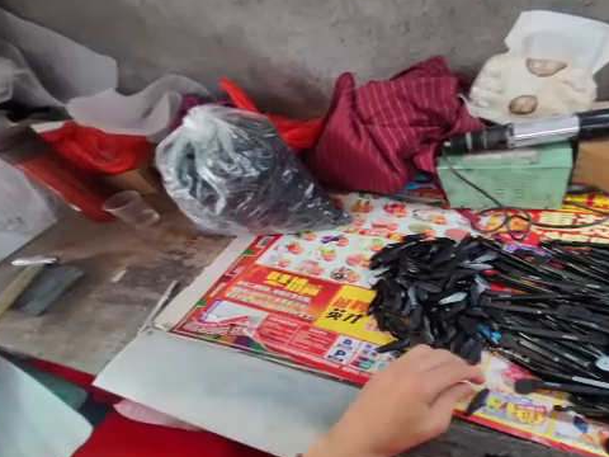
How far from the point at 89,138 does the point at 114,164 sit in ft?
0.20

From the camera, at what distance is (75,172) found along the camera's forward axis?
78.6 cm

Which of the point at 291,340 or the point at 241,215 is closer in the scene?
the point at 291,340

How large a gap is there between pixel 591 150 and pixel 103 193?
0.80 m

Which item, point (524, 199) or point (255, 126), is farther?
point (255, 126)

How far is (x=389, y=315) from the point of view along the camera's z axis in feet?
1.40

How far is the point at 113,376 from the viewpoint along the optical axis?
509 millimetres

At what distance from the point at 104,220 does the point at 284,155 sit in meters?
0.44

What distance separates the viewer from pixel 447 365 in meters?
0.30

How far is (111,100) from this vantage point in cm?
80.5

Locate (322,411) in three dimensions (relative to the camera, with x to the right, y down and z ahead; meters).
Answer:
(0.017, 0.232, 0.368)

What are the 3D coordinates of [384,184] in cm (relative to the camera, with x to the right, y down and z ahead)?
(11.1, -8.1, 54.5)

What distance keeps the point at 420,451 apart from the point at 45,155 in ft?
2.53

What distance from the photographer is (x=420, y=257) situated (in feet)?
1.50

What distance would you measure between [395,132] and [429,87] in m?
0.08

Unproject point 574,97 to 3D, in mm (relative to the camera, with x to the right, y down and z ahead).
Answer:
(330, -215, 452)

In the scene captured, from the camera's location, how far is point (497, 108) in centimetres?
50.4

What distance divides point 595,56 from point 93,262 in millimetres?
817

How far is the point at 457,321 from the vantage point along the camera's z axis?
383 millimetres

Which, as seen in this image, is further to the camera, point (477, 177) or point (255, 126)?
point (255, 126)

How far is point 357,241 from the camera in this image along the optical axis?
55.6cm
